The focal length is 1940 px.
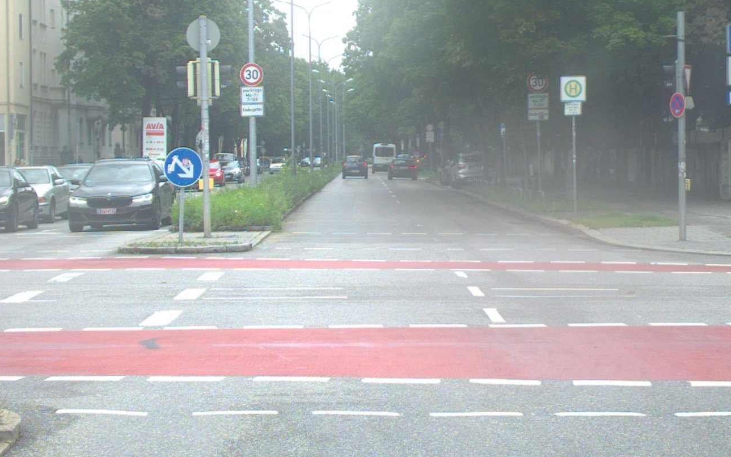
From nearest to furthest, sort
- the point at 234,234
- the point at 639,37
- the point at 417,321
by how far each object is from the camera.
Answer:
the point at 417,321 → the point at 234,234 → the point at 639,37

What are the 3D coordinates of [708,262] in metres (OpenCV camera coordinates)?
(4.77, 0.48, 27.04)

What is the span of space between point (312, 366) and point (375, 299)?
612 cm

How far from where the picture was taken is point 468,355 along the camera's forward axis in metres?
14.5

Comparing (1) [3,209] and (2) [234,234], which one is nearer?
(2) [234,234]

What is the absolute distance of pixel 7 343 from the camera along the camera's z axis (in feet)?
51.7

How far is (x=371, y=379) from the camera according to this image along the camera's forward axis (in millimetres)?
13138

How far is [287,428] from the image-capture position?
35.2ft

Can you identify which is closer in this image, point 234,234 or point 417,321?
point 417,321

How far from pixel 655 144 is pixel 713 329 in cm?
5504

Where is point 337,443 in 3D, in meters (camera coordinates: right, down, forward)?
(-0.15, 1.12, 10.24)

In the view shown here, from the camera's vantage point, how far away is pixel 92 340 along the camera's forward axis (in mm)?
15943

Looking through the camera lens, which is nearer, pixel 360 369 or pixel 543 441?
pixel 543 441

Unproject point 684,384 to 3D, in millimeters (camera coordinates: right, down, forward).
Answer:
(2099, 1020, 12781)

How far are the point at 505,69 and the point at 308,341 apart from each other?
4446 cm

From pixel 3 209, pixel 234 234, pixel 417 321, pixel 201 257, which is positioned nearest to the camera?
pixel 417 321

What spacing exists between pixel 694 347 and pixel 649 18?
3257 centimetres

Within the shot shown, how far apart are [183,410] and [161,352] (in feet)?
11.5

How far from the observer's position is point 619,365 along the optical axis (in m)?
13.9

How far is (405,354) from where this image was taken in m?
14.7

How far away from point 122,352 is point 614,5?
33.3 metres

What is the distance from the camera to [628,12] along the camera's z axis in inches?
1896

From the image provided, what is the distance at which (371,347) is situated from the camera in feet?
49.3
